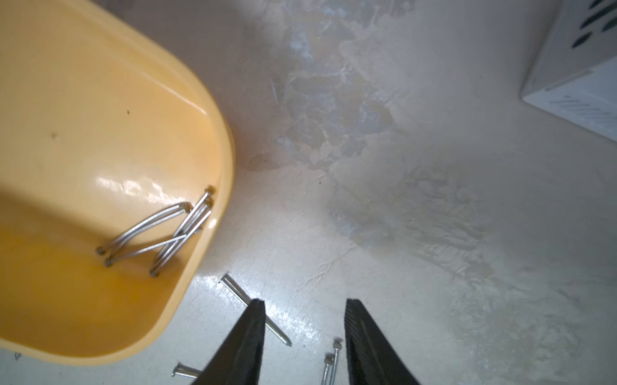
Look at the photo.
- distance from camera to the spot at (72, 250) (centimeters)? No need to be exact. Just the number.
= 17
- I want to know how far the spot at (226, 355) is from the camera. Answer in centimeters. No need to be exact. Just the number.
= 7
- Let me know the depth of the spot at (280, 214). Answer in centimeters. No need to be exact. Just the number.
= 17
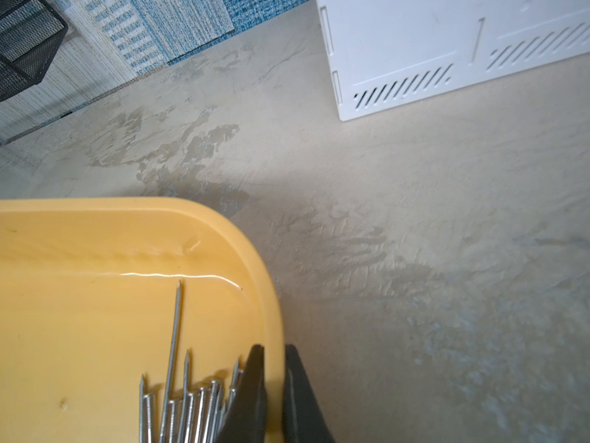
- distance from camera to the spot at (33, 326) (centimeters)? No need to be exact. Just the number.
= 15
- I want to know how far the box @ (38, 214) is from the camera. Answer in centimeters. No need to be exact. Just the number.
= 13
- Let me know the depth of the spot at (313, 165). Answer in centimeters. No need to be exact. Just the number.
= 19
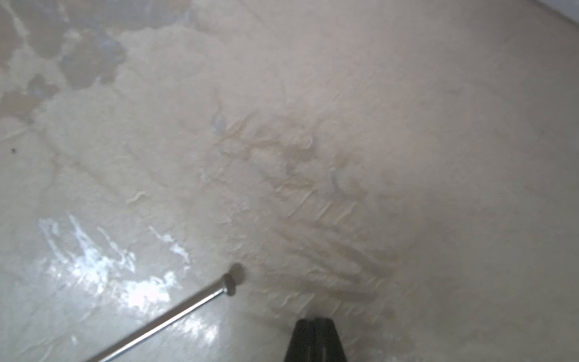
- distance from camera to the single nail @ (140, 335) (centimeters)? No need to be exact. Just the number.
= 10
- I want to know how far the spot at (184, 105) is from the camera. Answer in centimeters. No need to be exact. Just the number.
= 9
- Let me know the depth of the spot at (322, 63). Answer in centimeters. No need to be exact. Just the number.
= 9
